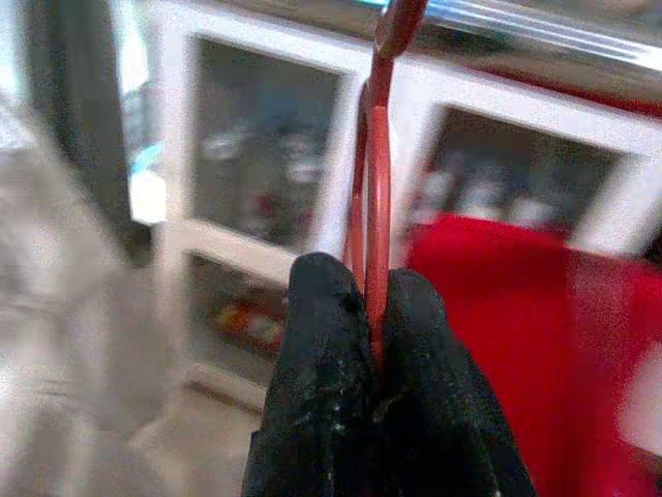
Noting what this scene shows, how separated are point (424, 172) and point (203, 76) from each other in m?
0.361

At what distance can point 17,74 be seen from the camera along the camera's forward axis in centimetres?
87.5

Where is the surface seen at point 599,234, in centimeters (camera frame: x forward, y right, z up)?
(55.2, 35.3, 1.4)

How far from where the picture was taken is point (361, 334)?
2.70 inches

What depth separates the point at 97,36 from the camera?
0.898 meters

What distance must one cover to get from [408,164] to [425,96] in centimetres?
9.4

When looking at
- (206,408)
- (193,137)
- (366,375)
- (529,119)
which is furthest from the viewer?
(206,408)

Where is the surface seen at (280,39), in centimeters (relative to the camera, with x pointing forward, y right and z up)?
(53.8, -6.7, 26.4)

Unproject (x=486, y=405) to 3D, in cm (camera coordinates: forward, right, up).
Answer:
(6.2, 2.3, -2.4)

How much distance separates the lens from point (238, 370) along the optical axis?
0.960m

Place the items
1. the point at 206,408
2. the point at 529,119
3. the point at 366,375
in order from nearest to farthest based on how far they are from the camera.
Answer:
the point at 366,375, the point at 529,119, the point at 206,408

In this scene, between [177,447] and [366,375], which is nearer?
[366,375]

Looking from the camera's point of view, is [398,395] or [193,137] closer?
[398,395]

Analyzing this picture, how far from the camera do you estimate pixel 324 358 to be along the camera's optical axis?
6.2cm

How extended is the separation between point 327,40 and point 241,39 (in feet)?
0.394

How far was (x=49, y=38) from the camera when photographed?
2.775 feet

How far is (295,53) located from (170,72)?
7.79 inches

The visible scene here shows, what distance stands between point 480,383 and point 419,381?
0.011m

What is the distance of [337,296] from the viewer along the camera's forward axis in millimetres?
75

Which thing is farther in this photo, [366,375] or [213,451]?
[213,451]

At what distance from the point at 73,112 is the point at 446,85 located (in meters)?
0.815

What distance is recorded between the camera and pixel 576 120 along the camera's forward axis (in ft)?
1.593

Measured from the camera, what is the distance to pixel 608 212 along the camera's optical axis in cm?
53.6
